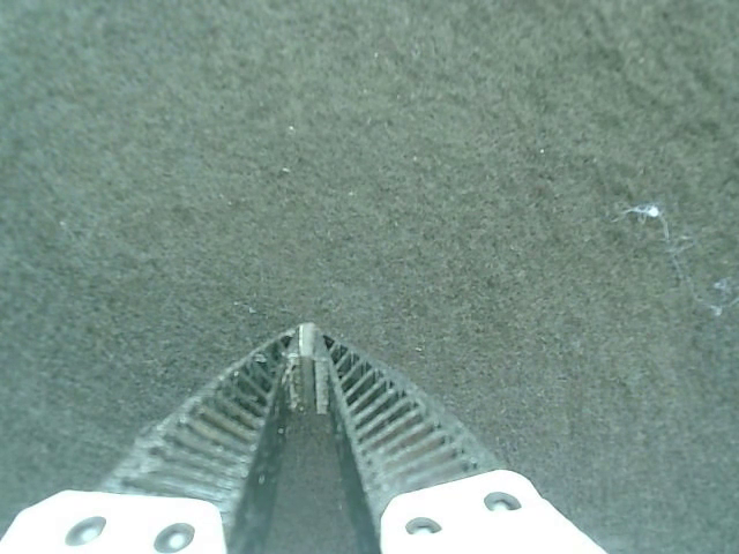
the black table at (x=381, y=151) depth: 16.3 centimeters
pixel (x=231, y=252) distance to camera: 16.3 centimeters
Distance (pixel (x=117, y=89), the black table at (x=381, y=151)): 8.4 centimeters
